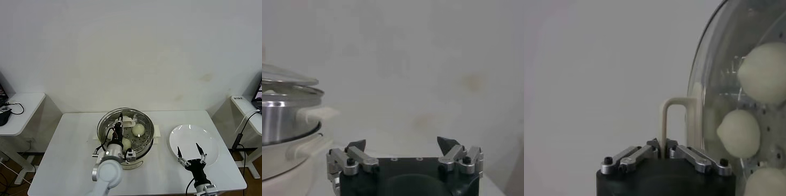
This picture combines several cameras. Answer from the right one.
The distance between the lens and the handle at pixel (671, 120) is 51.7 cm.
The surface at (615, 131) appears at a camera distance of 50.8 cm.
In this photo, of the surface at (587, 34) and the surface at (749, 88), the one closer to the camera is the surface at (749, 88).
Comparing the surface at (553, 10) with the surface at (654, 168), the nearer to the camera is the surface at (654, 168).
